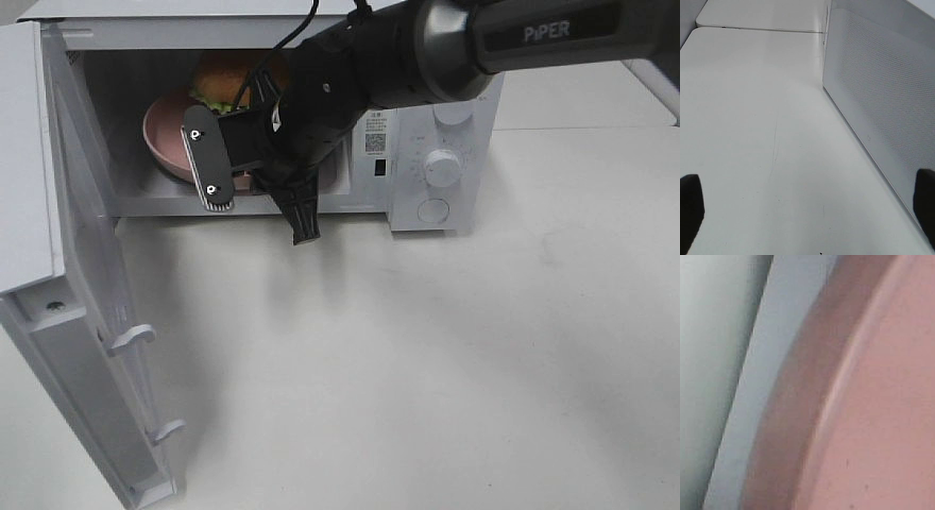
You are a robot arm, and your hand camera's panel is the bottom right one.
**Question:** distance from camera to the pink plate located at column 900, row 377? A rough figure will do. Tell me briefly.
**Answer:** 15 cm or so.

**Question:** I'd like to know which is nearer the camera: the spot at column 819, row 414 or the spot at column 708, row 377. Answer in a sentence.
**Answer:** That's the spot at column 819, row 414.

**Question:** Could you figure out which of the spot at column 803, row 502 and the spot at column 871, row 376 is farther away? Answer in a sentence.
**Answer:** The spot at column 871, row 376 lies farther out.

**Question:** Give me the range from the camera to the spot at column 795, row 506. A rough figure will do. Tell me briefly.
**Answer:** Approximately 9 cm.

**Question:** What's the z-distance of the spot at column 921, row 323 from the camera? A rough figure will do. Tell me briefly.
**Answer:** About 15 cm.

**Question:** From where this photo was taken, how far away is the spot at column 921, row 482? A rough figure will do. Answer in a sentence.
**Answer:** I'd estimate 16 cm.

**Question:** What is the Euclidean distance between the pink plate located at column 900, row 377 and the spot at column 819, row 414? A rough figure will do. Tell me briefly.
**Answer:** Looks like 6 cm.

